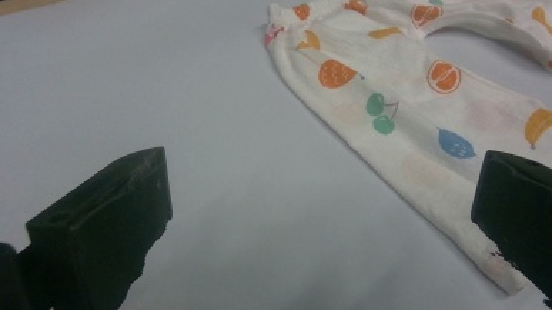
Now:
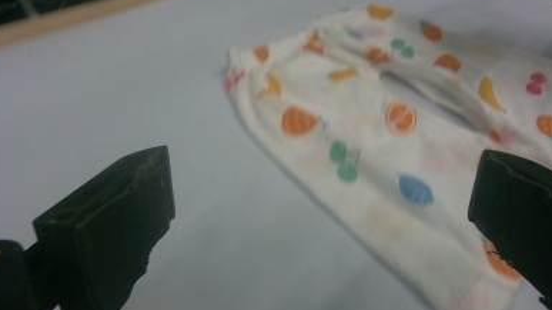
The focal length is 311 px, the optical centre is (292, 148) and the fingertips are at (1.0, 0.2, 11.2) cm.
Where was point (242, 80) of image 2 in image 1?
[281, 36]
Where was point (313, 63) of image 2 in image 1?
[354, 21]
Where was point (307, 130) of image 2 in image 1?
[344, 82]
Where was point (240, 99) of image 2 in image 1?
[278, 53]
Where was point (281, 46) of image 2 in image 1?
[322, 5]
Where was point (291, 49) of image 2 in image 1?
[332, 8]
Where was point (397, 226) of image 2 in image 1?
[433, 176]
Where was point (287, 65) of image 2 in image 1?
[327, 22]
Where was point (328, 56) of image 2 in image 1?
[370, 15]
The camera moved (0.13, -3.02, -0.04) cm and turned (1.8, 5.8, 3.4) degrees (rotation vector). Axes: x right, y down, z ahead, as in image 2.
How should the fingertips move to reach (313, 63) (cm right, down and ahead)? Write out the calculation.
In image 1: (354, 21)
Lens distortion: small
With the camera's turn undone = (354, 21) rotated by (-1.8, -5.8, -3.4) degrees = (314, 31)
Disparity in y = 31 - 63 = -32 px
Pixels from centre = 31 - 148 = -117 px
Depth = (focal length * move down - pixels from centre * move ahead) / disparity = (311 * (-3.02) - (-117) * (-0.04)) / (-32) = (-939.22 - 4.68) / (-32) = -943.9 / (-32) = 29.5 cm
Right of the camera = (x - centre x) * depth / focal length = (313 - 292) * 29.5 / 311 = 2.0 cm
Down from the camera = (y - centre y) * depth / focal length = (63 - 148) * 29.5 / 311 = -8.1 cm
Offset = (right, down, depth) - fingertips = (2.0, -8.1, 29.5) - (1.0, 0.2, 11.2) = (1.0, -8.3, 18.3) cm
Would closing now pinch that exact spot? no
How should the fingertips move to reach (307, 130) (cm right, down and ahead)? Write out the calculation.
In image 1: (344, 82)
Lens distortion: small
With the camera's turn undone = (344, 82) rotated by (-1.8, -5.8, -3.4) degrees = (308, 91)
Disparity in y = 91 - 130 = -39 px
Pixels from centre = 91 - 148 = -57 px
Depth = (focal length * move down - pixels from centre * move ahead) / disparity = (311 * (-3.02) - (-57) * (-0.04)) / (-39) = (-939.22 - 2.28) / (-39) = -941.5 / (-39) = 24.1 cm
Right of the camera = (x - centre x) * depth / focal length = (307 - 292) * 24.1 / 311 = 1.2 cm
Down from the camera = (y - centre y) * depth / focal length = (130 - 148) * 24.1 / 311 = -1.4 cm
Offset = (right, down, depth) - fingertips = (1.2, -1.4, 24.1) - (1.0, 0.2, 11.2) = (0.2, -1.6, 12.9) cm
Would closing now pinch that exact spot? no
